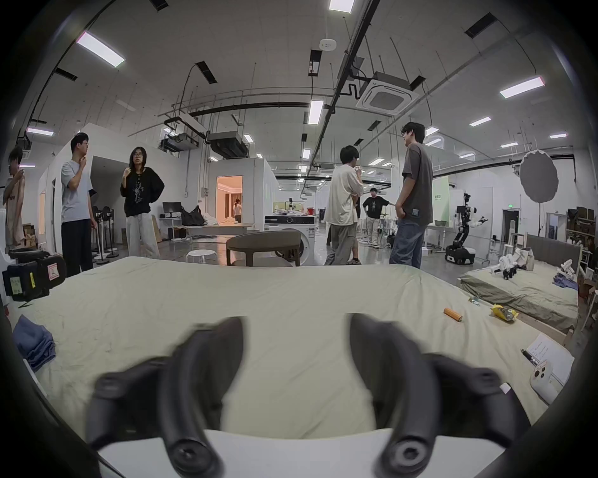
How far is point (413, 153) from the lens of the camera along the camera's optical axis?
128.6 cm

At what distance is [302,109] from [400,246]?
727.4 cm

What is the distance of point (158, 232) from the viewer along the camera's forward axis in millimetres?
4651

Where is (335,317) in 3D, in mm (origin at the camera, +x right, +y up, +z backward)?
(107, -232, -497)

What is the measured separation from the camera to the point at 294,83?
451.1 centimetres

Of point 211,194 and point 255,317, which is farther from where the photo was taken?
point 211,194

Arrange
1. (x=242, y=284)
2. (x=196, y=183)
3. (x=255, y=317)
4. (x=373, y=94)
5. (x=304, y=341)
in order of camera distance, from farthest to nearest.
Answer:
(x=196, y=183)
(x=373, y=94)
(x=242, y=284)
(x=255, y=317)
(x=304, y=341)

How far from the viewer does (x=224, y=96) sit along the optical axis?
4.770 metres

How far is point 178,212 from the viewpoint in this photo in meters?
5.322

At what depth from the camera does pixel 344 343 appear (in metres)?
0.373

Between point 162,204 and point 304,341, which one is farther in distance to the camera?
point 162,204

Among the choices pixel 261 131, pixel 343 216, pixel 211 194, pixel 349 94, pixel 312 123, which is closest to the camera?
pixel 343 216

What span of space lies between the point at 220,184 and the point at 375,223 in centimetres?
635.5

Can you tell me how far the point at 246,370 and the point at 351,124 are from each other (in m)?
9.282

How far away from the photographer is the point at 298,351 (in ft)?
1.152

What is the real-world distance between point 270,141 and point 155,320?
929.6cm

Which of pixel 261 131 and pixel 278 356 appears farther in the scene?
pixel 261 131

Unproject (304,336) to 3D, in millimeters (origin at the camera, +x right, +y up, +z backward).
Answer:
(15, -243, -410)

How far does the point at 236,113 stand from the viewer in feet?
20.328

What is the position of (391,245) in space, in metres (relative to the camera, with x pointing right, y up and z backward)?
(2.567, -0.179, -4.604)

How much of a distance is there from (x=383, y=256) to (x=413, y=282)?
3348mm

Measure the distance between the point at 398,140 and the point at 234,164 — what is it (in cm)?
675.4

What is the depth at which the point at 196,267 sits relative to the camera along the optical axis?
91.3 cm
